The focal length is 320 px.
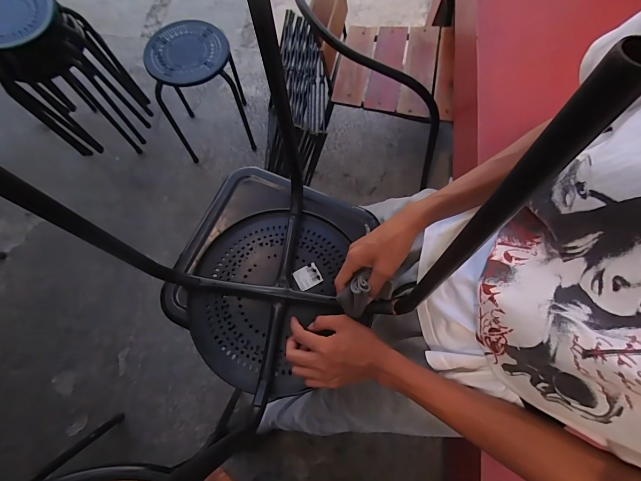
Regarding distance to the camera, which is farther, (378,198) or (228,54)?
(378,198)

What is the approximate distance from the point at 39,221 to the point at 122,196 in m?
0.344

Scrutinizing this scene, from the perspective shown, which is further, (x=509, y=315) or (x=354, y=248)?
(x=354, y=248)

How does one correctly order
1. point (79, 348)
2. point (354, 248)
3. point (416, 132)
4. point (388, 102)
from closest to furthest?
point (354, 248) < point (388, 102) < point (79, 348) < point (416, 132)

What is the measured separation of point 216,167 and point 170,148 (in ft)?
0.740

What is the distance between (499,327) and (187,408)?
114.1 cm

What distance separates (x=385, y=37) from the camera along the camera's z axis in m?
1.172

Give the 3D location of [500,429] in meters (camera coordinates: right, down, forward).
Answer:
(0.190, 0.200, 0.341)

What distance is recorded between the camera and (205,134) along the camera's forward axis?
1569mm

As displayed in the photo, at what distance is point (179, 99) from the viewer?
146.9 cm

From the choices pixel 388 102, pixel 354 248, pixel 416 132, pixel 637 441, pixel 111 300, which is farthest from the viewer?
pixel 416 132

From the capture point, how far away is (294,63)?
1373 millimetres

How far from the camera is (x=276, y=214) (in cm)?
55.2

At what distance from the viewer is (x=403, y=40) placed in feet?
3.920

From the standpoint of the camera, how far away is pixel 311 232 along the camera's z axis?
0.551 m

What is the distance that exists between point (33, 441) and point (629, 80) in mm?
1704

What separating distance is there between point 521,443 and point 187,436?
3.627 ft

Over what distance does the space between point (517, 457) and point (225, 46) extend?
1.277 meters

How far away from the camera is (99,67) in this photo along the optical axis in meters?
1.129

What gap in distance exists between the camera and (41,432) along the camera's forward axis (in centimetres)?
116.8

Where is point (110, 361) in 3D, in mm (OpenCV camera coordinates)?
(-756, 433, 1163)

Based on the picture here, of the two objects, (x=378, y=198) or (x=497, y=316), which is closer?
(x=497, y=316)

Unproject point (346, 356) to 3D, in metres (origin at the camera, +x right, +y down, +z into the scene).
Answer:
(0.036, 0.156, 0.434)
